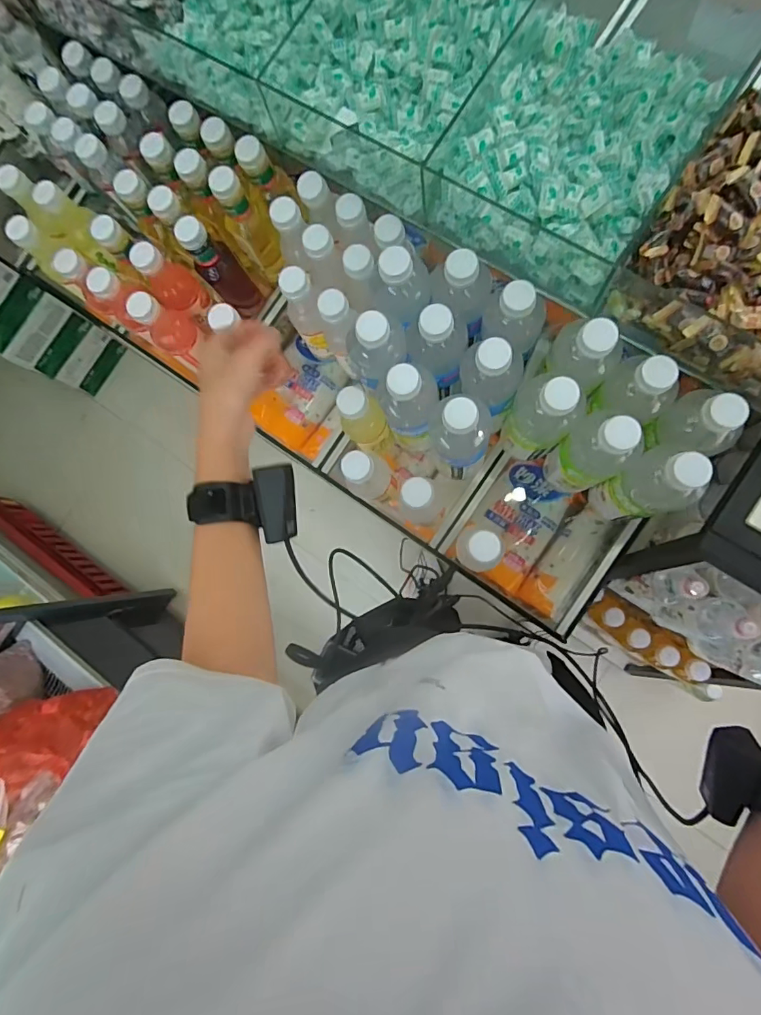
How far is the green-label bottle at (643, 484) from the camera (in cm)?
61.8
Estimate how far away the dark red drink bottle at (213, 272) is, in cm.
77.8
